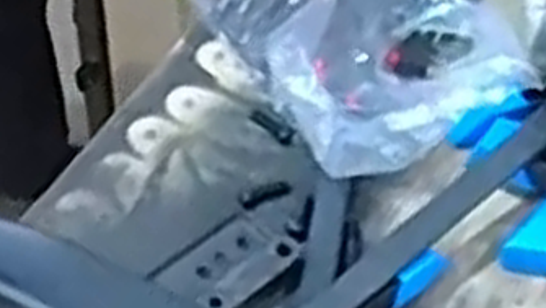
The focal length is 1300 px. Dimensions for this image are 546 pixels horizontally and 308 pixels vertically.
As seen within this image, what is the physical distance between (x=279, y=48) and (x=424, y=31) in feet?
0.433

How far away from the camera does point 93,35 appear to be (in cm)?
134.1

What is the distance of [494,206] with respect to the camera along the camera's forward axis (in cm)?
84.7

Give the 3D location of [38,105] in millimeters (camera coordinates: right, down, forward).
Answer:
(-301, -63, 1686)

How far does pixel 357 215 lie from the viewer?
32.68 inches

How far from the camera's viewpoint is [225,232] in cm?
82.3

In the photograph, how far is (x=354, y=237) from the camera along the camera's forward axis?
82.2 cm

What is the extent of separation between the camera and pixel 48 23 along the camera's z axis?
5.352 ft

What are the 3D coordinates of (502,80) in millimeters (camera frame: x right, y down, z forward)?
(147, -47, 828)

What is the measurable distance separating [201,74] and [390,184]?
0.163m

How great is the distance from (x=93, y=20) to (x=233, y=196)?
1.716ft

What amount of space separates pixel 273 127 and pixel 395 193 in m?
0.099

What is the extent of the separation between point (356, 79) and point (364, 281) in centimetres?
16.7

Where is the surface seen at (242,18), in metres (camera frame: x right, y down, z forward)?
(-0.021, -0.094, 0.911)

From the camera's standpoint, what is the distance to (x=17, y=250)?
0.455 metres

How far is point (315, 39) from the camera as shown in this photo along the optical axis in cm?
87.3

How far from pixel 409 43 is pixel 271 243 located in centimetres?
21.0

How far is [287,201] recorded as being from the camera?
844mm
